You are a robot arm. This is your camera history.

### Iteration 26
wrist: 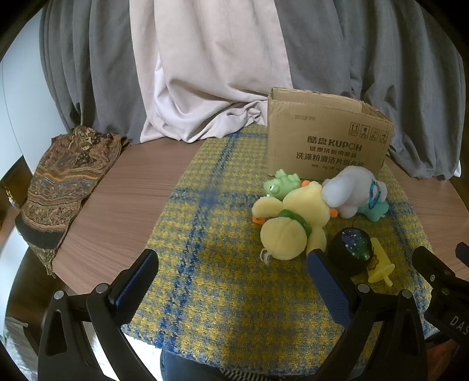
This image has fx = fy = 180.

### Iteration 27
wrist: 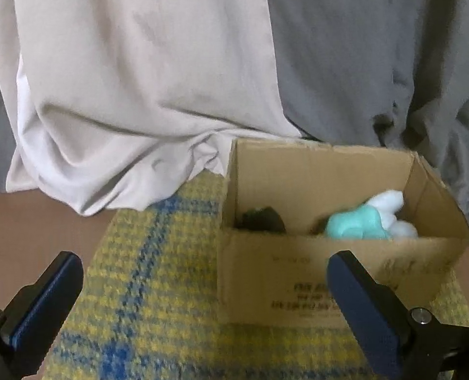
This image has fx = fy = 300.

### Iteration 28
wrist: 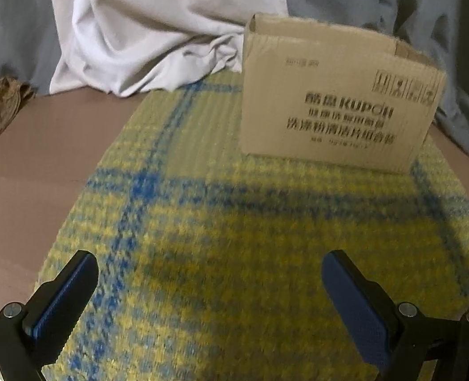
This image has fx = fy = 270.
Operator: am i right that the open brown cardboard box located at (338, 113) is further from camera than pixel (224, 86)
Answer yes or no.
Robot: no
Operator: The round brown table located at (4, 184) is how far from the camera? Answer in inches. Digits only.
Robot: 11.8
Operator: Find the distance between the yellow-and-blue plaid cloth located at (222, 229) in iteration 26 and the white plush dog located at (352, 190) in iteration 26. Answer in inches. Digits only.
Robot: 7.7
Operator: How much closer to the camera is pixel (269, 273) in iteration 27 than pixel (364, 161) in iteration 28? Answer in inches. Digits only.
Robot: 2.9
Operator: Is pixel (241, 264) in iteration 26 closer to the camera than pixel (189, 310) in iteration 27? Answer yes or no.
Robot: yes
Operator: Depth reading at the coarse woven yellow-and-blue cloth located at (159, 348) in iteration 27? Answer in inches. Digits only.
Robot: 11.1
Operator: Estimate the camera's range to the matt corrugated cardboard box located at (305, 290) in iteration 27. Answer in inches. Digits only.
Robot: 10.0
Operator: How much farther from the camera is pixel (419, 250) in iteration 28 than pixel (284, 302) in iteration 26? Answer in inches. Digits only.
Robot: 2.3
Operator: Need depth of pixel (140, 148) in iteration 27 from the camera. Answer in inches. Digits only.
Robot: 17.8
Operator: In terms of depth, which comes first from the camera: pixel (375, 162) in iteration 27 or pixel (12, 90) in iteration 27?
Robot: pixel (375, 162) in iteration 27
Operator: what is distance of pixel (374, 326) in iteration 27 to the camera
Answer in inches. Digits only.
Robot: 2.9
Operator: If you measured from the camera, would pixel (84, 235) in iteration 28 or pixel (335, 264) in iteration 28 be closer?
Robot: pixel (335, 264) in iteration 28
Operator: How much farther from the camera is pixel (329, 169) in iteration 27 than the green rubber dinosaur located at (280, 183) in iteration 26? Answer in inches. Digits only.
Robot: 3.2
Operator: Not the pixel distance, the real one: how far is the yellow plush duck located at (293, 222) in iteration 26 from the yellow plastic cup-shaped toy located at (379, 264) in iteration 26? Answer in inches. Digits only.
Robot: 5.2
